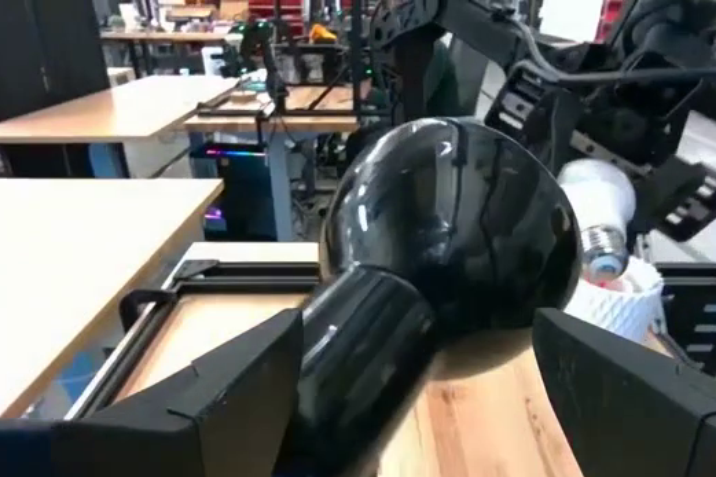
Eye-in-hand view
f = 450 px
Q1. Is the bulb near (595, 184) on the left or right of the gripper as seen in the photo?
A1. Right, judging by the image.

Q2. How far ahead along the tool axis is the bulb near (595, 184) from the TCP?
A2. 18 cm ahead.

